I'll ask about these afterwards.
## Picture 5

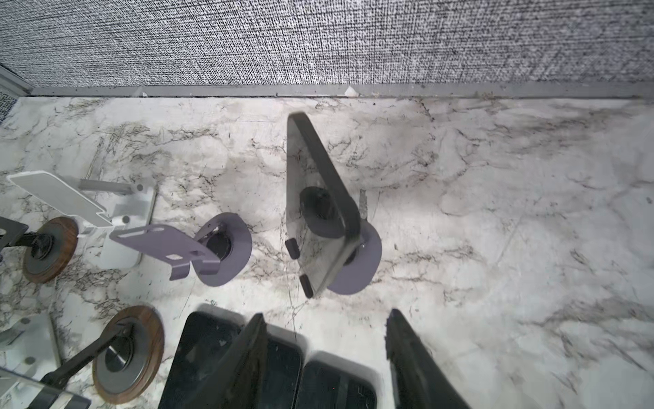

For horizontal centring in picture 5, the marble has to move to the left.
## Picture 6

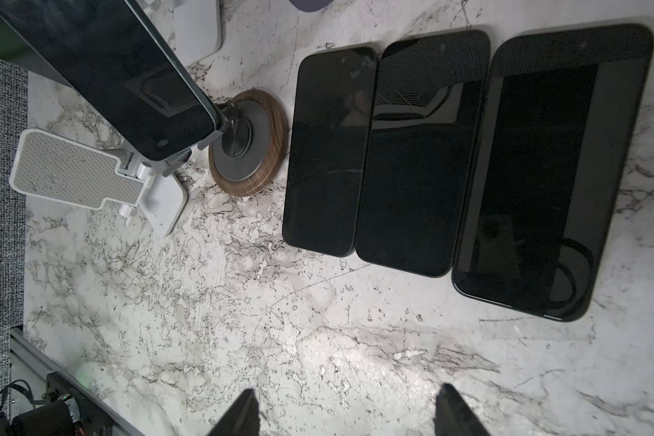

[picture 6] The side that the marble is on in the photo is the right.
